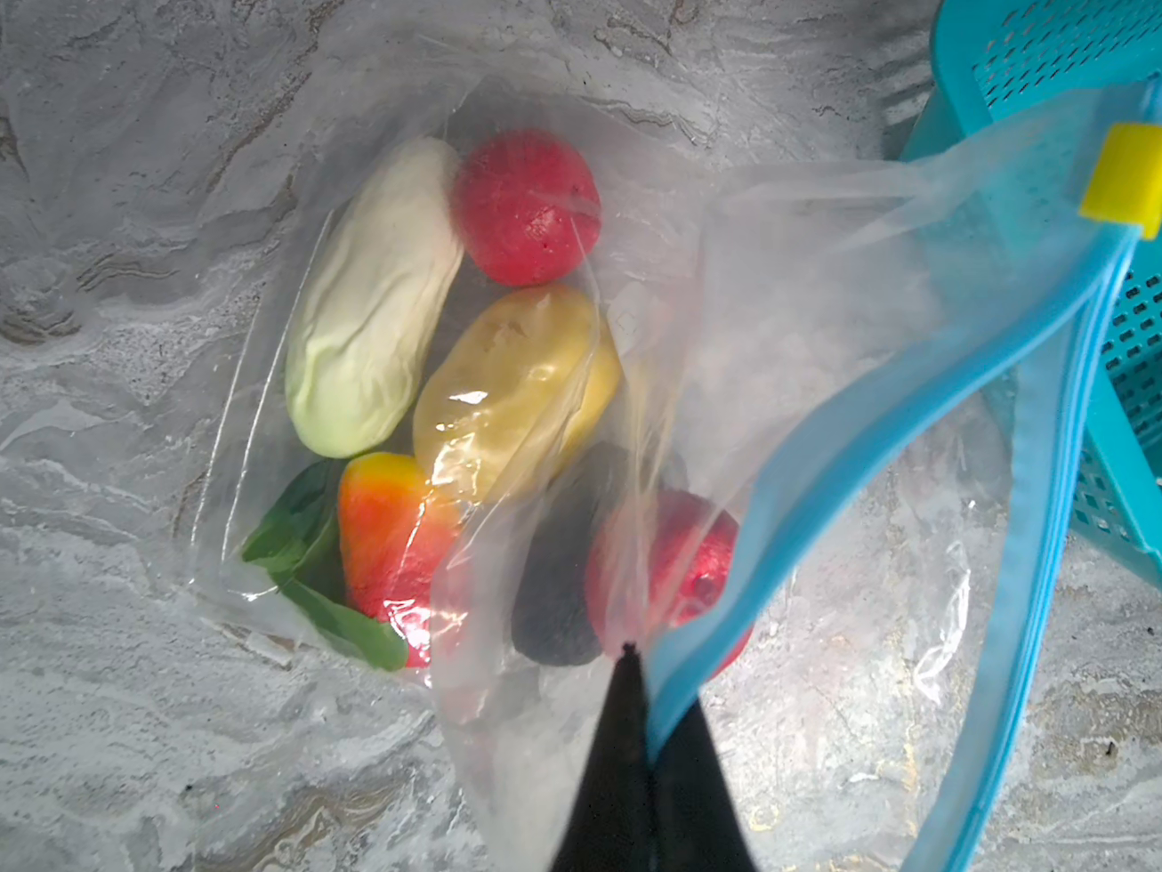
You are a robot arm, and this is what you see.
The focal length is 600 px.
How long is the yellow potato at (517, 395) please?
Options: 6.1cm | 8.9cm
8.9cm
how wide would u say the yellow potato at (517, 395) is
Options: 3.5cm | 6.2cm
6.2cm
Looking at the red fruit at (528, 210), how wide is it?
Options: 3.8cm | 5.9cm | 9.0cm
5.9cm
